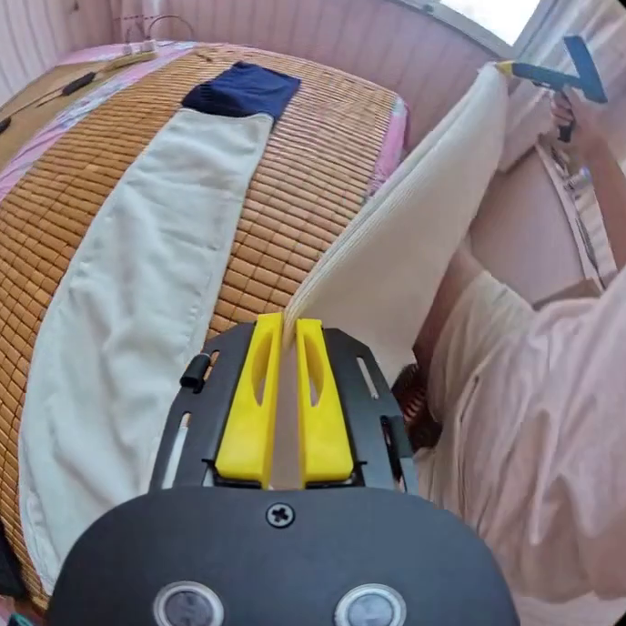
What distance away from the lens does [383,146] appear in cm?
49.7

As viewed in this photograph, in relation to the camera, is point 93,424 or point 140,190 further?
point 140,190

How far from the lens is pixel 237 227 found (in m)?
0.337

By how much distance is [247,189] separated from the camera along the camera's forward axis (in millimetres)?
362

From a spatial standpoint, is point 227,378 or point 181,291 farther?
point 181,291

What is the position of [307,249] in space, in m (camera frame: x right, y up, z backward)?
(-0.008, 0.089, -0.354)

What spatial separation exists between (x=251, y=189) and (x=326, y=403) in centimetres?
37.3

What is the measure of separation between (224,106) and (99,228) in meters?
0.354

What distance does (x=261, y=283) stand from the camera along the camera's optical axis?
0.323 metres

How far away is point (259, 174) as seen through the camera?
37.5 centimetres

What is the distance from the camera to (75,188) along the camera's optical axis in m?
0.283

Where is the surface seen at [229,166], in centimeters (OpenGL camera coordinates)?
(-12.8, 23.3, -35.1)

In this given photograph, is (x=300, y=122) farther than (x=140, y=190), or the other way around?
(x=300, y=122)

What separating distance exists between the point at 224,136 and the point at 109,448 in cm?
51.2

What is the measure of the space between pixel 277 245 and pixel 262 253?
0.086 ft

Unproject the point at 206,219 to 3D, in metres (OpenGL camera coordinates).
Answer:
(-0.143, 0.128, -0.316)

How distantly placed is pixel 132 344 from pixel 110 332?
3.3 centimetres

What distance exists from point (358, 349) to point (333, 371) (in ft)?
0.054

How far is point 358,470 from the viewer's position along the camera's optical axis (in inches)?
2.42

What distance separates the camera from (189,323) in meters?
0.277

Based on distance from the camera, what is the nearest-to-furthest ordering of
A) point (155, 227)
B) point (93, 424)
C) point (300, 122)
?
point (93, 424)
point (155, 227)
point (300, 122)

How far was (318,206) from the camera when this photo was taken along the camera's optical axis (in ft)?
1.267

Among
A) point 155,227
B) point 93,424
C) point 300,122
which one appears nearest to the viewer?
point 93,424
